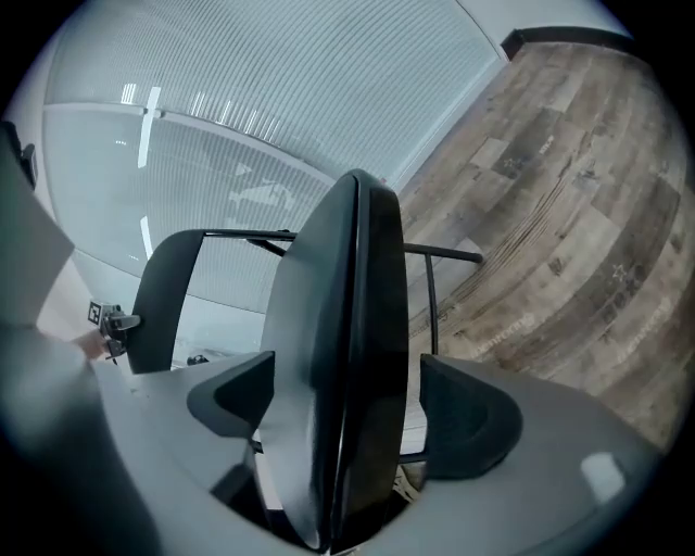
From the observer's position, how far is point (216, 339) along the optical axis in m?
1.531

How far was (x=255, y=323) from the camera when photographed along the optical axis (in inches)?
54.69

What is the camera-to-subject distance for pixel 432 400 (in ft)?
0.260

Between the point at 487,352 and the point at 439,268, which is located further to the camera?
the point at 439,268

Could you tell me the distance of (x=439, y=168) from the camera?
552 millimetres

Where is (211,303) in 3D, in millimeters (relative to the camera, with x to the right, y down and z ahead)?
(-1097, 225, 1116)

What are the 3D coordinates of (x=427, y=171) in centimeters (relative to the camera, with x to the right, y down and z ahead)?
(36.0, -46.2, 60.6)

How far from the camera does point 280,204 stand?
0.705 meters

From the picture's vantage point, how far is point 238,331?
146.0 centimetres

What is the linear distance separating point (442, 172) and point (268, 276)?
3.560 ft

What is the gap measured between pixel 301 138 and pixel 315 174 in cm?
15.5

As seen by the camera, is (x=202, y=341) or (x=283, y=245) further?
(x=202, y=341)

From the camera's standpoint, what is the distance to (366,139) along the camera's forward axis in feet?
1.823

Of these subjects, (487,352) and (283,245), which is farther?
(283,245)

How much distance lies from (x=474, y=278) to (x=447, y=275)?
0.255 ft

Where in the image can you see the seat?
[349,326]

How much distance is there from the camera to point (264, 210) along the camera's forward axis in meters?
0.706

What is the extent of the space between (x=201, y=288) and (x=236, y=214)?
0.704 meters
